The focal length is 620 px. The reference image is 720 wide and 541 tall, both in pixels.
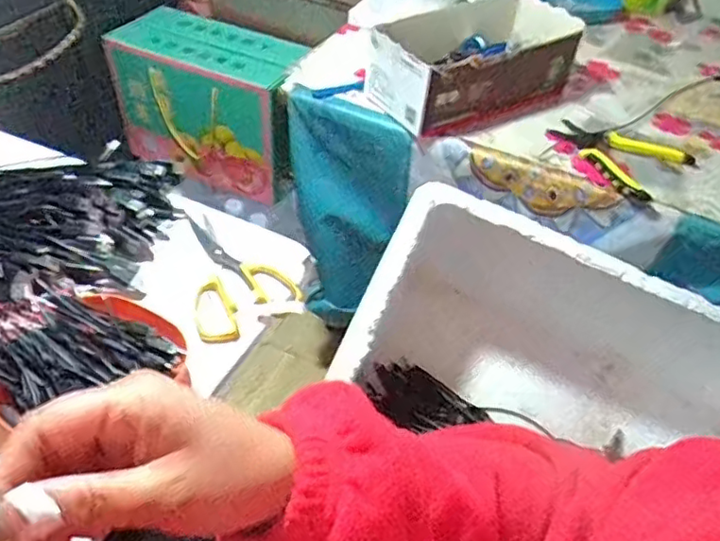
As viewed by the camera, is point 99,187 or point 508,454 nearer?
point 508,454

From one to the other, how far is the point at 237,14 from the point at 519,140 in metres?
0.639

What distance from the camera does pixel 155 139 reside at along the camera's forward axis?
113.2 centimetres

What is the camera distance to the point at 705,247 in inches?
28.11

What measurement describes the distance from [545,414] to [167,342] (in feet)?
1.671

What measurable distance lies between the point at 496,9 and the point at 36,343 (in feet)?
2.528

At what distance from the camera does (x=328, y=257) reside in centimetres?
96.9

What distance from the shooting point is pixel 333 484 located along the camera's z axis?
28.0 centimetres

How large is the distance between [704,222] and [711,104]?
26.5 centimetres

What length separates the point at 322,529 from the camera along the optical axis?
27.3cm

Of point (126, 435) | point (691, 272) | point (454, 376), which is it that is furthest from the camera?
point (454, 376)

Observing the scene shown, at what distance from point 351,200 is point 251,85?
0.255 metres

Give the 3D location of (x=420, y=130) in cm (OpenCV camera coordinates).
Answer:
(7.3, -17.2, 75.7)

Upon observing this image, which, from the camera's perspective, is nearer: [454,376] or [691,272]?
[691,272]

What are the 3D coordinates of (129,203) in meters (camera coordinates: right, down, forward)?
(-0.224, -0.065, 0.603)

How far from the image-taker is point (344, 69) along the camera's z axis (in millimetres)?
856

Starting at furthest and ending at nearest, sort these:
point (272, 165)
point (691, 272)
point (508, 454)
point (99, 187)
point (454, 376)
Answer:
point (272, 165)
point (454, 376)
point (691, 272)
point (99, 187)
point (508, 454)

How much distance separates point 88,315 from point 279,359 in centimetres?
66.6

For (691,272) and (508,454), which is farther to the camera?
(691,272)

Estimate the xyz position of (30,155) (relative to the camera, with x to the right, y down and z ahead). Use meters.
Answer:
(-0.400, -0.140, 0.753)

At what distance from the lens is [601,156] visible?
0.741 metres

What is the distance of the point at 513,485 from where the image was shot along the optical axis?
0.355 m

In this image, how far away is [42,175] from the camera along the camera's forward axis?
640 millimetres
